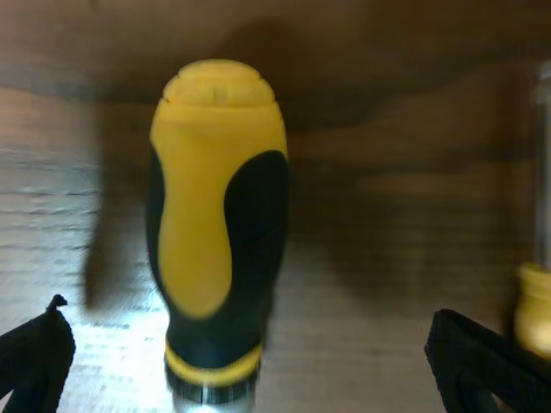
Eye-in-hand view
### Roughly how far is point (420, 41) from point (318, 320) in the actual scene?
About 3.0 inches.

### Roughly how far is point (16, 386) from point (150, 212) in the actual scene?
About 1.8 inches.

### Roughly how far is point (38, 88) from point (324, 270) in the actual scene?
About 3.4 inches.

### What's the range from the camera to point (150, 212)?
About 2.8 inches.

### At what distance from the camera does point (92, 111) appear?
About 3.4 inches.

